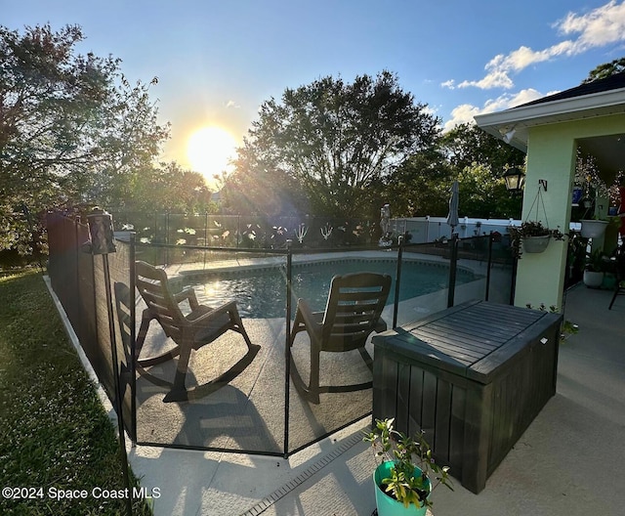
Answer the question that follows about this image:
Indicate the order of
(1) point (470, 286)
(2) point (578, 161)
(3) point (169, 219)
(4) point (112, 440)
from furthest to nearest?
(3) point (169, 219) → (2) point (578, 161) → (1) point (470, 286) → (4) point (112, 440)

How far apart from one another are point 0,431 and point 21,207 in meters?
6.78

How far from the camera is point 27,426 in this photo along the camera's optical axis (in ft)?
8.66

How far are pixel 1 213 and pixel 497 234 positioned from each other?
371 inches

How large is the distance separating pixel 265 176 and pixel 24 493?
57.2 ft

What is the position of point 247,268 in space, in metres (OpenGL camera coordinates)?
(-1.62, -0.26, -8.77)

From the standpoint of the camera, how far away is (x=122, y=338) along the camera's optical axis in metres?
2.46

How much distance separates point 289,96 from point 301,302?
1719cm

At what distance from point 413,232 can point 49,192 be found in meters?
12.6

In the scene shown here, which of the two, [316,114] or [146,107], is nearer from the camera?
[146,107]

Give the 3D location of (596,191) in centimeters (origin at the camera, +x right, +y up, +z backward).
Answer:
(501, 118, -621)

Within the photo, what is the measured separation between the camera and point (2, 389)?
3.18m

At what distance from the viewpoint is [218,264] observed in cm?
825

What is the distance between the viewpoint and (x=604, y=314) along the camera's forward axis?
17.0 feet

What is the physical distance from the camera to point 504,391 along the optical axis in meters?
2.01

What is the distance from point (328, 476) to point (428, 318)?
1.36m

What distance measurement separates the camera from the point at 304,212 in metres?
18.2

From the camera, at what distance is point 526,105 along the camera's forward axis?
402cm

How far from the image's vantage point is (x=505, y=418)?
2.08m

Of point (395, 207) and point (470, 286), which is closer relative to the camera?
point (470, 286)

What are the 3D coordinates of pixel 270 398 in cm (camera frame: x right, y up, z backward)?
(-34, -112, -282)

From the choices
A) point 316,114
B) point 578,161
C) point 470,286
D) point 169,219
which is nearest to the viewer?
point 470,286

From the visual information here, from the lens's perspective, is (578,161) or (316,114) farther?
(316,114)
